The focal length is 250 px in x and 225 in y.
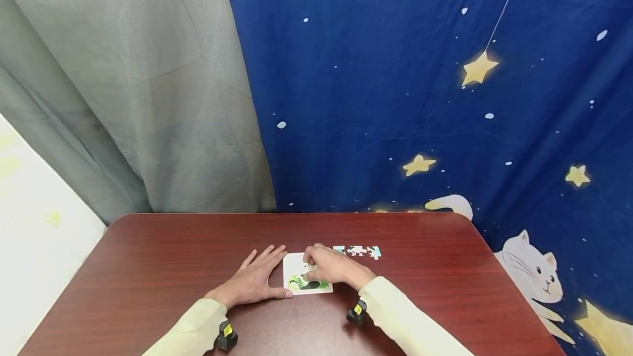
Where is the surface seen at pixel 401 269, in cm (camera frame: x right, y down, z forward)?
(20.5, 24.6, 60.9)

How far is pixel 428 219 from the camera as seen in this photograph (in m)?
0.739

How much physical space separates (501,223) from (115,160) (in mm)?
1025

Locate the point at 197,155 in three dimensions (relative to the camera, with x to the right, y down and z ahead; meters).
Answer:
(-0.266, -0.056, 0.566)

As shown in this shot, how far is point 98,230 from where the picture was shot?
64.1 centimetres

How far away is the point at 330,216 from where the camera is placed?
28.90 inches

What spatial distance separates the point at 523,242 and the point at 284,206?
0.576 m

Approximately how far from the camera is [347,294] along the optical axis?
0.555 metres

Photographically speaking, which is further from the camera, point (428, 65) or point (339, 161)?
point (339, 161)

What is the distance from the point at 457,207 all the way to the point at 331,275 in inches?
20.05

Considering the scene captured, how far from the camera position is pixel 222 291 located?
464mm

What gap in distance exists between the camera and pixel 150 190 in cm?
65.0

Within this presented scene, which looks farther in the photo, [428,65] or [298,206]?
[298,206]

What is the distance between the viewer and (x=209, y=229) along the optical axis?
66.4 centimetres

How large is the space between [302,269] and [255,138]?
347 mm

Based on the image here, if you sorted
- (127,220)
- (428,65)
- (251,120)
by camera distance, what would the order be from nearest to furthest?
(428,65), (251,120), (127,220)

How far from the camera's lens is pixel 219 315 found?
423 mm

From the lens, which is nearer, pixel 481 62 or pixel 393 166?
pixel 481 62

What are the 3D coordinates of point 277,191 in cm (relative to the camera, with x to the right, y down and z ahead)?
(-10.1, 4.1, 65.9)

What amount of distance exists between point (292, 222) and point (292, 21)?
517 millimetres

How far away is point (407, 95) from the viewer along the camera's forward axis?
1.527 feet

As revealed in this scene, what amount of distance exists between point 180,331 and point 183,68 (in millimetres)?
480

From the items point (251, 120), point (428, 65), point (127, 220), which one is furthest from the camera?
point (127, 220)
